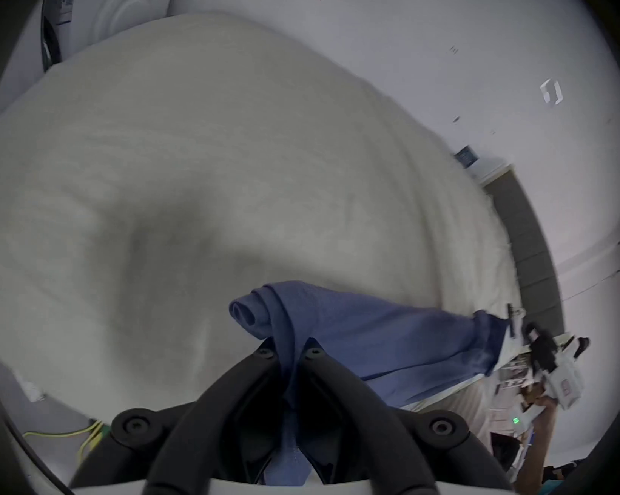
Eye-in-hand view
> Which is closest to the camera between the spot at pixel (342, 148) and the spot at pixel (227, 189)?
The spot at pixel (227, 189).
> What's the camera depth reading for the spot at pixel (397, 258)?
26.5 cm.
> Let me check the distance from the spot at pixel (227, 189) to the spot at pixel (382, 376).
22.7 cm.
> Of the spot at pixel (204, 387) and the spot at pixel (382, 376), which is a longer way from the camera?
The spot at pixel (382, 376).
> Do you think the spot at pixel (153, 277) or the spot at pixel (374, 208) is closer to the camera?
The spot at pixel (153, 277).
